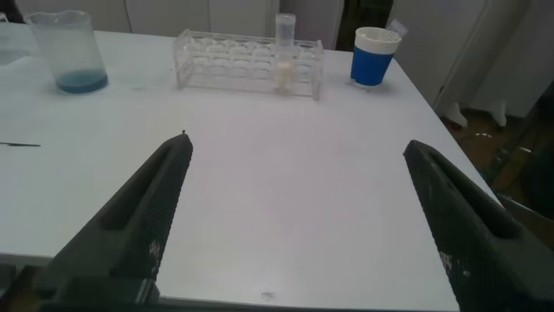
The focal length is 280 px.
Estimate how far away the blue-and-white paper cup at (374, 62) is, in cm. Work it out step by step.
Actual size ≈ 10.1 cm
Edge pixels: (372, 85), (379, 28)
Apparent size = √((379 − 372)² + (85 − 28)²) = 57 px
Distance = focal length × actual size ÷ apparent size = 280 × 10.1 ÷ 57 = 49.6 cm
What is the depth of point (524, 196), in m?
1.270
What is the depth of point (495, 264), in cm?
6.9
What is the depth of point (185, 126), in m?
0.393
